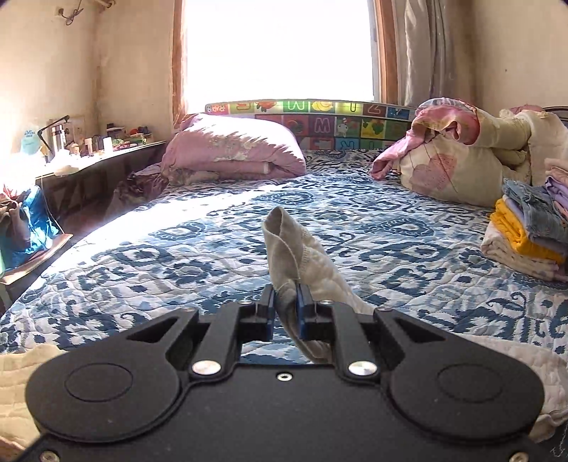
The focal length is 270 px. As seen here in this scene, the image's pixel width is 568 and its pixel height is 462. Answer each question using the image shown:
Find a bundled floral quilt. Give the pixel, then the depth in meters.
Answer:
(461, 160), 0.741 meters

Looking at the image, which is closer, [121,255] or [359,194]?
[121,255]

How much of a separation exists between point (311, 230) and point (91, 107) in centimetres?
215.1

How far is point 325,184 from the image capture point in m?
1.035

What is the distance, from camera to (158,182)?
1324 millimetres

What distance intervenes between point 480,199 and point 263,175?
0.886 meters

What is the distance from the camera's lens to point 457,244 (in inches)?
20.36

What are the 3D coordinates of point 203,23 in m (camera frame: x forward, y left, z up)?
(1.358, 0.566, 1.427)

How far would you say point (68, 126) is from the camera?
1217 millimetres

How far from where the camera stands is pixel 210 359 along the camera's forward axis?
0.063 meters

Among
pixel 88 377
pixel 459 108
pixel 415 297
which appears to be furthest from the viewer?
pixel 459 108

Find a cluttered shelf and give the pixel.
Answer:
[88,149]

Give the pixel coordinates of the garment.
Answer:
[287, 245]

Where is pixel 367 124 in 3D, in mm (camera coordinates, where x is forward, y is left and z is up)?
(1533, -526, 669)

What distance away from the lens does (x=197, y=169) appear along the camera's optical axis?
3.679 feet

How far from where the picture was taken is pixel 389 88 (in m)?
1.473

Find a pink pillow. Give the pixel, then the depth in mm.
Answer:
[231, 149], 1064 mm

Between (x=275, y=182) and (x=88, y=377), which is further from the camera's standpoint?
(x=275, y=182)

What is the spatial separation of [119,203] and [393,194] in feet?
4.841

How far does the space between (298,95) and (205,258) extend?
144.7 centimetres

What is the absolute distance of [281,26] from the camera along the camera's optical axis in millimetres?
1392
